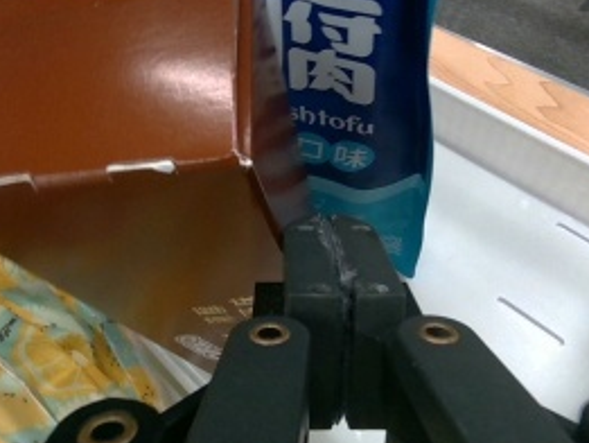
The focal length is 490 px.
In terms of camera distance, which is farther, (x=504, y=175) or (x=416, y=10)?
(x=504, y=175)

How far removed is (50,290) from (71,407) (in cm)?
9.4

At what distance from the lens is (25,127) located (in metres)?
0.107

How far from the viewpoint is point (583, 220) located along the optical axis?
0.256 meters

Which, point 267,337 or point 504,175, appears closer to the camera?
point 267,337

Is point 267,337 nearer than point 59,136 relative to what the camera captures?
Yes

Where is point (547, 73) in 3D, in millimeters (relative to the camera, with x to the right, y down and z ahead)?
(608, -355, 1188)

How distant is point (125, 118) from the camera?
0.104 metres

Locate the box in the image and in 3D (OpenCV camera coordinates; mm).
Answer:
(100, 118), at (-41, -22, 105)

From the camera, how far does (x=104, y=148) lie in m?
0.101

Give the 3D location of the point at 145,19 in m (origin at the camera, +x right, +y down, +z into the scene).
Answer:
(-0.034, -0.047, 0.115)

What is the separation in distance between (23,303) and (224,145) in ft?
0.650

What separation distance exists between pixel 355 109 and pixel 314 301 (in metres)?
0.089

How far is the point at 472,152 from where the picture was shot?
0.929 feet

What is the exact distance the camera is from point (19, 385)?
17.7cm

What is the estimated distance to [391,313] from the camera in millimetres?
79

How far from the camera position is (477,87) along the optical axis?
343 millimetres

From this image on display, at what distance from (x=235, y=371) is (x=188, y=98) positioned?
0.203 ft
